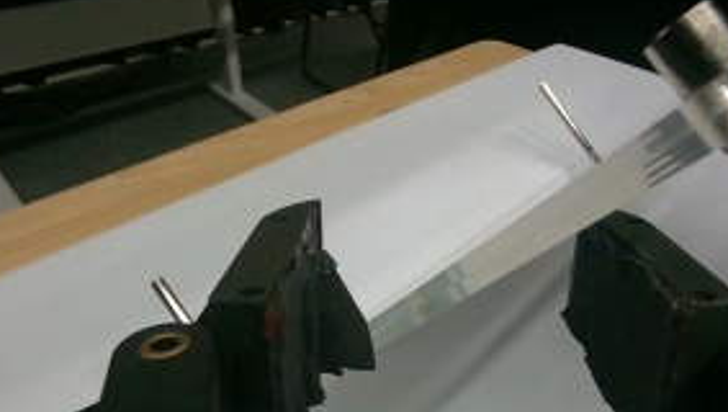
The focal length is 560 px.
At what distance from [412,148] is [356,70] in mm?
1891

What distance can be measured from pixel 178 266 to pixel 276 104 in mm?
1721

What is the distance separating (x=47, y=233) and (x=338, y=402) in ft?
0.81

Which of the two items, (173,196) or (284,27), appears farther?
(284,27)

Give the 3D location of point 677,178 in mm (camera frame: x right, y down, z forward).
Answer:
(237, -20, 407)

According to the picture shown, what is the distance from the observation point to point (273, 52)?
2391 mm

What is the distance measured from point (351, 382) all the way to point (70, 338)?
0.459ft

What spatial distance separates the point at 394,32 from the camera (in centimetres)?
164.4

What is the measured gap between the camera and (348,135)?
1.493 ft

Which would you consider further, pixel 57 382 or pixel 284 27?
pixel 284 27

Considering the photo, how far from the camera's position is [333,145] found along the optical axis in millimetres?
439

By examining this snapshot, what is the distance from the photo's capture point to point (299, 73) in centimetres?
221.1

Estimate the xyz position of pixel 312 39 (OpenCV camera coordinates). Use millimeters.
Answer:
(-223, -735, 2534)

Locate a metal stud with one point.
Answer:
(708, 47)

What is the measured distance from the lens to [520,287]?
308 mm

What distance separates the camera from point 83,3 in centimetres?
162.7

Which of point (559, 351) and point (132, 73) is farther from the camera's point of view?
point (132, 73)

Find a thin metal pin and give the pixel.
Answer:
(567, 119)

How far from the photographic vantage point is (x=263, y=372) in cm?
7.2
